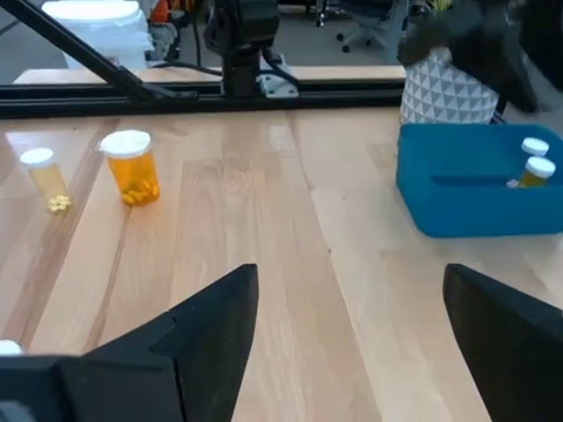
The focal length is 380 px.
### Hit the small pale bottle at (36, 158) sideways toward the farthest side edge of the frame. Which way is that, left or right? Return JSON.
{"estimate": "right"}

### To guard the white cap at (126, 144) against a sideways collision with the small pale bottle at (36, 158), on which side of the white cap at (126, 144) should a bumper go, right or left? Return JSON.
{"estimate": "left"}

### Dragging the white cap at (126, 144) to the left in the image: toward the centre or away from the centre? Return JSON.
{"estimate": "away from the centre"}

